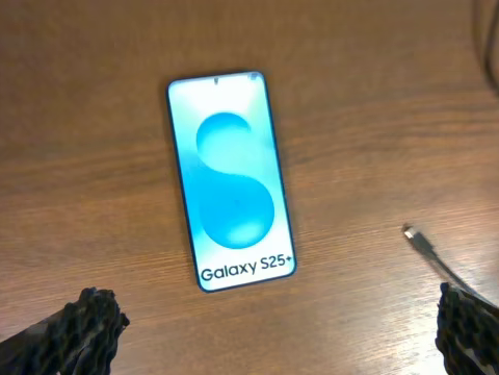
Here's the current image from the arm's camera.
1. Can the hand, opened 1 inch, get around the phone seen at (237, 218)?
no
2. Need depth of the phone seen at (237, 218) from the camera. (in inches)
about 9.9 inches
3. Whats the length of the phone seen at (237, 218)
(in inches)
about 6.2 inches
